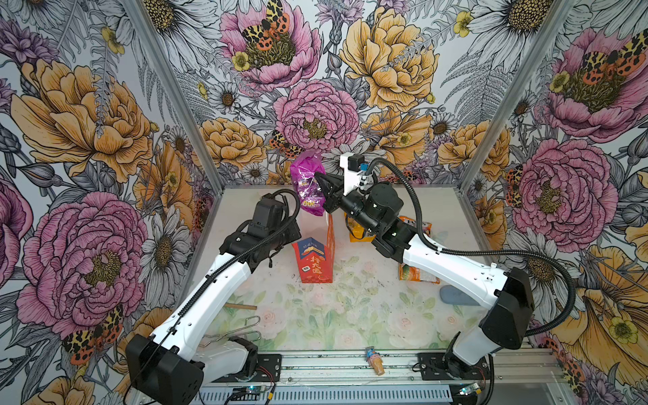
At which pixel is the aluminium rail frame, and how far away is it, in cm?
(387, 377), 74.8 cm
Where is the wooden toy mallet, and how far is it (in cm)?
(227, 305), 86.3 cm
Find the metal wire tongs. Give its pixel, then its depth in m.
(227, 334), 0.814 m
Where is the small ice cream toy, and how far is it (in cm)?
(375, 360), 74.4 cm
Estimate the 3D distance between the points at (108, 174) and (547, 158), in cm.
124.9
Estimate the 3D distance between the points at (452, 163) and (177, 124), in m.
1.16
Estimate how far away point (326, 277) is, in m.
0.91
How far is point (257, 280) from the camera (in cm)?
93.8
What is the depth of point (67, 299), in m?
0.55
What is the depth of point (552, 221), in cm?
78.2
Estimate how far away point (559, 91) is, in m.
0.76
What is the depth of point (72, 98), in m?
0.56
